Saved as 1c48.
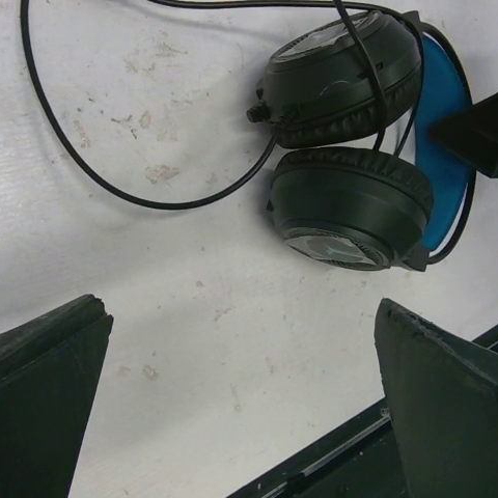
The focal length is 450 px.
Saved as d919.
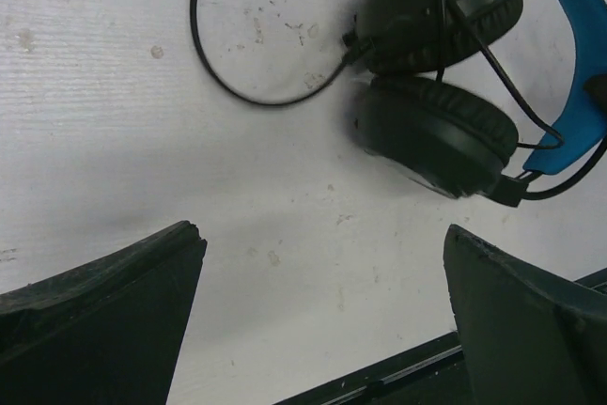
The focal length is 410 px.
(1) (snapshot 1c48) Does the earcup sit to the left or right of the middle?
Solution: right
